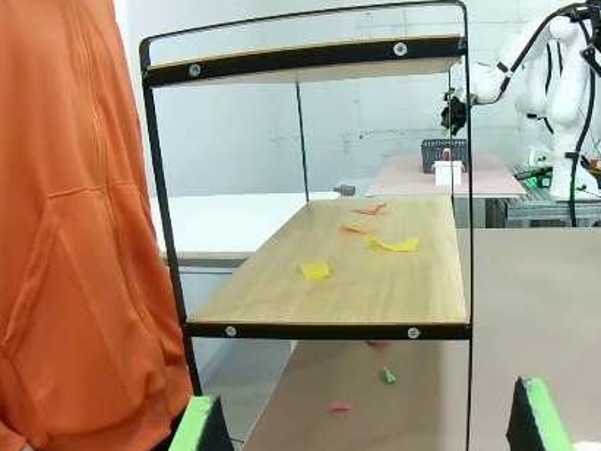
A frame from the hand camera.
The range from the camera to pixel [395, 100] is 137.2 in.
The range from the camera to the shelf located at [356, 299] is 15.0 in.
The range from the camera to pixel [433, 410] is 19.3 in.
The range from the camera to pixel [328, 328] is 13.7 in.
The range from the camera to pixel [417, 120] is 137.6 in.
